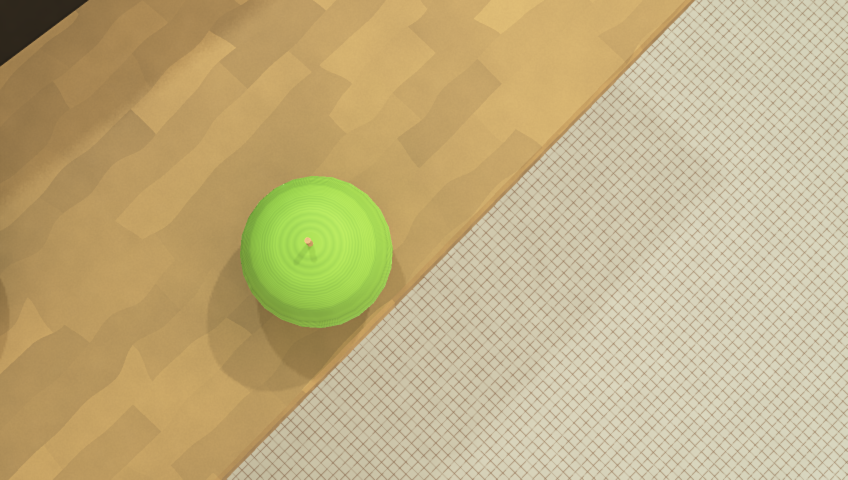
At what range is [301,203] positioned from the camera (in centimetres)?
43.5

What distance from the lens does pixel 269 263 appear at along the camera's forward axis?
0.433 meters

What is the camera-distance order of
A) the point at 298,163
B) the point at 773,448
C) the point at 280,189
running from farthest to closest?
the point at 773,448 → the point at 298,163 → the point at 280,189

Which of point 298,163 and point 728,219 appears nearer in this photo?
point 298,163

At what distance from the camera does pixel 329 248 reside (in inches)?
16.93

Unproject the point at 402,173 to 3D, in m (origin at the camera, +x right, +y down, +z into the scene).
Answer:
(-0.010, -0.031, 0.495)

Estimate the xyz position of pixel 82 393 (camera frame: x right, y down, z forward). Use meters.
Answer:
(-0.154, 0.069, 0.481)

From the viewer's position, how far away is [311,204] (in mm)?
435

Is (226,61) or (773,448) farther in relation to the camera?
(773,448)

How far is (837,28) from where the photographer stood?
1.447 meters

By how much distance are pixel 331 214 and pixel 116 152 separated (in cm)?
12.5

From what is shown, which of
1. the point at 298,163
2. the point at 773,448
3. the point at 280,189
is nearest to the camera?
the point at 280,189

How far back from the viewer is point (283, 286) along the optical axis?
433 mm

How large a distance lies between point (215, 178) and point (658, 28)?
22.0cm

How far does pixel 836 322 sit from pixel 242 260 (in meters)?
1.138

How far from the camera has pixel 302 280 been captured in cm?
43.0

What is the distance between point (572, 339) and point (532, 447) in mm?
149

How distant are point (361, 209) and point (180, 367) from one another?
0.385 ft

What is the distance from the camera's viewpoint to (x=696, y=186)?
1.419 m

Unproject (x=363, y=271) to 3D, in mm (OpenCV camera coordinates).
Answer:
(-25, 13, 437)

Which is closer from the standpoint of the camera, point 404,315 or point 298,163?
point 298,163

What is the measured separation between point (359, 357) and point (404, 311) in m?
0.084

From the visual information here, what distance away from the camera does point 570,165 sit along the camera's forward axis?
142.2cm
